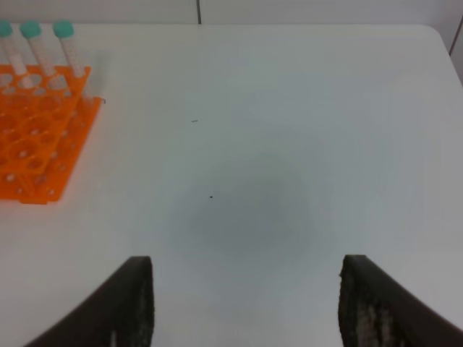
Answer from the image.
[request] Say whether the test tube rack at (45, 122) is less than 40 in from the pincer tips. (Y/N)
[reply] Y.
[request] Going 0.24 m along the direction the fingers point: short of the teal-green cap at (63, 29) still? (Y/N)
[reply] Y.
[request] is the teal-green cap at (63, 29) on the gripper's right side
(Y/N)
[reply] N.
